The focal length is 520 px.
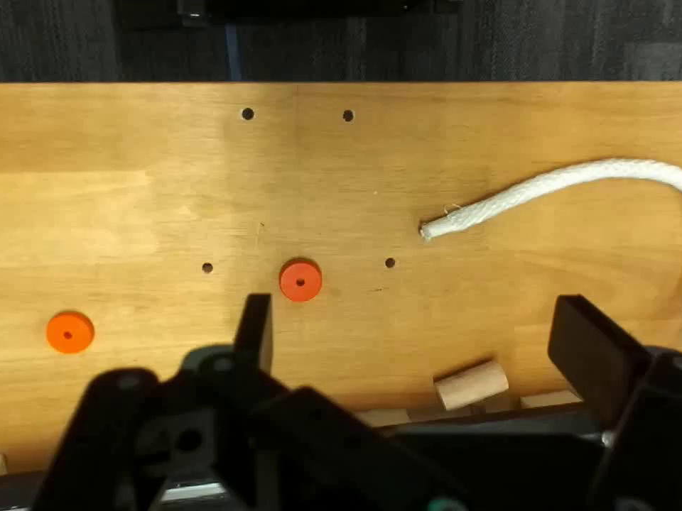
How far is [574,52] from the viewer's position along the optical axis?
1249 millimetres

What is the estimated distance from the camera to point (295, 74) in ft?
3.79

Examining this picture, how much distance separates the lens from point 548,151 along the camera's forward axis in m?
0.46

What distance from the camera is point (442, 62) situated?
120.5cm

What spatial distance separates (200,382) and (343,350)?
0.39m

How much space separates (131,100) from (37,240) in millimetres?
140

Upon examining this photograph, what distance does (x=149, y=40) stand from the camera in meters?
1.08

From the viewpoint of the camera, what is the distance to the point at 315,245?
1.489 ft

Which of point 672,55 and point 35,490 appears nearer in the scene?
point 35,490

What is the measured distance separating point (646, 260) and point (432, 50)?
839mm

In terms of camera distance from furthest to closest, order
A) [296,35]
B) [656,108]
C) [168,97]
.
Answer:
[296,35]
[656,108]
[168,97]

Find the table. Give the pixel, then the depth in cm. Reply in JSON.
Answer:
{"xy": [322, 191], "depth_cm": 44.1}

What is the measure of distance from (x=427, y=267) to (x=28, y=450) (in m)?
0.41

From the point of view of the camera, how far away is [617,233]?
49.2 centimetres

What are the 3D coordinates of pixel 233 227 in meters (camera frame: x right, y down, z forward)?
(-0.092, -0.024, 0.439)

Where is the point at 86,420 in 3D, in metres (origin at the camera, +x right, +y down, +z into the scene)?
(-0.047, 0.030, 0.093)

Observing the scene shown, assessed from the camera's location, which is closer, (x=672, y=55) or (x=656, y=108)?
(x=656, y=108)

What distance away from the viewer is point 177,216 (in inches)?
16.91
